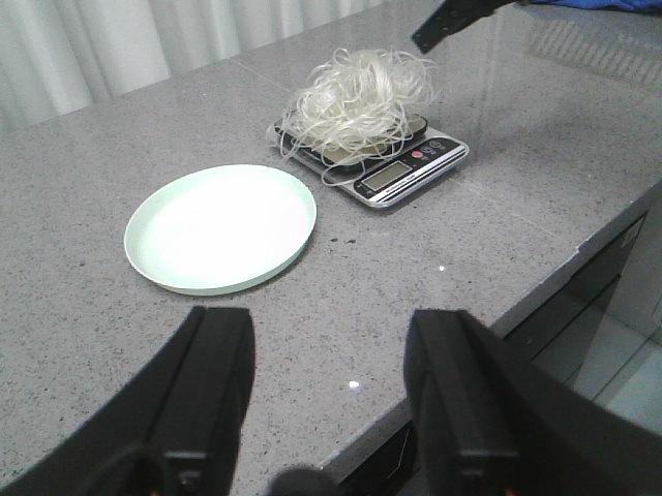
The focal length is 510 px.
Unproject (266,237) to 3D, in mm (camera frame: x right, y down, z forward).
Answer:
(-63, 12, 487)

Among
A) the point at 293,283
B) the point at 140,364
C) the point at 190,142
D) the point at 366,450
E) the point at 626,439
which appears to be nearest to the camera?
the point at 626,439

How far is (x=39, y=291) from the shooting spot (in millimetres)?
463

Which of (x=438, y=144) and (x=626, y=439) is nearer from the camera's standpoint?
(x=626, y=439)

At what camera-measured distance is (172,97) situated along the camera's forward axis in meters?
0.754

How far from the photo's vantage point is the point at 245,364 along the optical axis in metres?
0.103

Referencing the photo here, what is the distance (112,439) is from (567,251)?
45.1 cm

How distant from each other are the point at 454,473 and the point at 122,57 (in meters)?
0.816

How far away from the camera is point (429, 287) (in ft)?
1.419

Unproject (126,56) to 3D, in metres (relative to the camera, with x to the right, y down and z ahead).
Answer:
(-0.307, -0.253, 0.765)

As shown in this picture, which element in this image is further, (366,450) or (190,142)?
(190,142)

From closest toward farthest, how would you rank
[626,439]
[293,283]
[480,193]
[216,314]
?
[626,439], [216,314], [293,283], [480,193]

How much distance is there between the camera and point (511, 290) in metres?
0.424

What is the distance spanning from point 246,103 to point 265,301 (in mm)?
380

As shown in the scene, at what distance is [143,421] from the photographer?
76 millimetres

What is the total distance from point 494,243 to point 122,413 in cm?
43.1

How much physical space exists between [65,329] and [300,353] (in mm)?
202

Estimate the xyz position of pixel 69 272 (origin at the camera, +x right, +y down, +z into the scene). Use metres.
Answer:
(-0.246, 0.044, 0.480)

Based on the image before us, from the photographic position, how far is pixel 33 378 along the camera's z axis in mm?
393

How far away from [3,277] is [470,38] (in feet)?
2.412

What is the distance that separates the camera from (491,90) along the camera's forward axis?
27.47 inches

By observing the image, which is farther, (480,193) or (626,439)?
(480,193)

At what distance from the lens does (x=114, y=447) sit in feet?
0.231
